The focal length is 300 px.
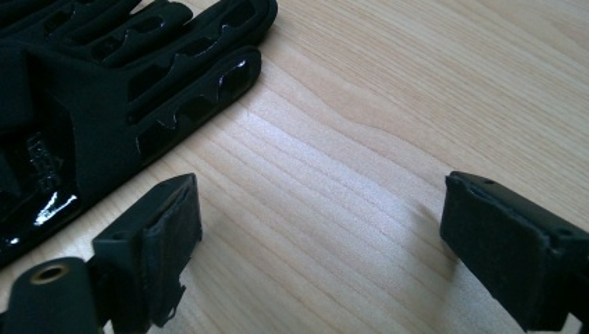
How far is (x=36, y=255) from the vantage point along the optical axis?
10.4 cm

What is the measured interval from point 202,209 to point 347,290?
0.193ft

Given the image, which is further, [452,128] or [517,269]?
[452,128]

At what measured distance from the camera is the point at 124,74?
4.94 inches

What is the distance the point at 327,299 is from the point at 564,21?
190 mm

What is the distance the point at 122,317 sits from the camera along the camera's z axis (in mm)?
61

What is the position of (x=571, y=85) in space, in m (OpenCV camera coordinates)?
(0.130, -0.038, 0.141)

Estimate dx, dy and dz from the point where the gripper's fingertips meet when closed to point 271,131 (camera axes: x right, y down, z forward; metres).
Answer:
(-0.018, -0.021, 0.014)

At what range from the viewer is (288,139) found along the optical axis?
125 millimetres

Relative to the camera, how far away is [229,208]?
4.40 inches

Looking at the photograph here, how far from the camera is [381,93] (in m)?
0.136

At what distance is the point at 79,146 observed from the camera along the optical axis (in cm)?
11.3

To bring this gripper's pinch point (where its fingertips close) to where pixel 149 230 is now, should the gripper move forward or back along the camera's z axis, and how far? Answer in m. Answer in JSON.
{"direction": "back", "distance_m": 0.050}

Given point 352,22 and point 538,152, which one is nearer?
point 538,152

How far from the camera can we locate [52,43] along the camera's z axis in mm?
128

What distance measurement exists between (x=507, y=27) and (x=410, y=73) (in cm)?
6.6

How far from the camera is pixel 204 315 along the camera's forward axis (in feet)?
0.316

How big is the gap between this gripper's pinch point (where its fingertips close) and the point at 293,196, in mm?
10

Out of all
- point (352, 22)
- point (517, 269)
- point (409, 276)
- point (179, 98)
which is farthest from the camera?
point (352, 22)

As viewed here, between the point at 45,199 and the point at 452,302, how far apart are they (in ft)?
0.475

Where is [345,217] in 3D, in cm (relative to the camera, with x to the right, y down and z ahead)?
(1.9, 1.9, 11.1)

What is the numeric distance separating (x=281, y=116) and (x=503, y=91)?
10.4cm

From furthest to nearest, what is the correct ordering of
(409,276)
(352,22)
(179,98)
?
(352,22), (179,98), (409,276)

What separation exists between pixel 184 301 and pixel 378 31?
14.9cm

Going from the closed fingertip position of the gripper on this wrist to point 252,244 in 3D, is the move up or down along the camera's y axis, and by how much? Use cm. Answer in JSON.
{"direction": "down", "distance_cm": 2.1}

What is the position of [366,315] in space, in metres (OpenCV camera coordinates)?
(0.023, 0.048, 0.097)

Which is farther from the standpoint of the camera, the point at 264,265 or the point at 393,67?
the point at 393,67
